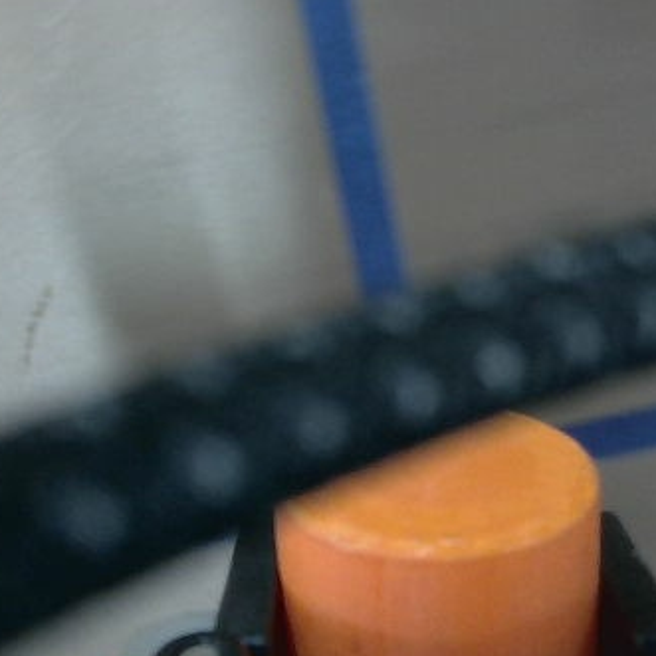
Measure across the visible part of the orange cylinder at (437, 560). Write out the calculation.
Physical size: about 4.1 cm
Edges: (278, 560), (597, 560)
Size in pixels = 597 - 278 = 319 px
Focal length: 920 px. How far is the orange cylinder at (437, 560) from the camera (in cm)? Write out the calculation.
Distance from the camera = focal length * physical size / size in pixels = 920 * 4.1 / 319 = 11.8 cm
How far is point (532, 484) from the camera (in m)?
0.12
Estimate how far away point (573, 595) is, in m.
0.11
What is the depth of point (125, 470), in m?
0.14
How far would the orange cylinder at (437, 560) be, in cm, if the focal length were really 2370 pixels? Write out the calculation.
Distance from the camera = focal length * physical size / size in pixels = 2370 * 4.1 / 319 = 30.5 cm
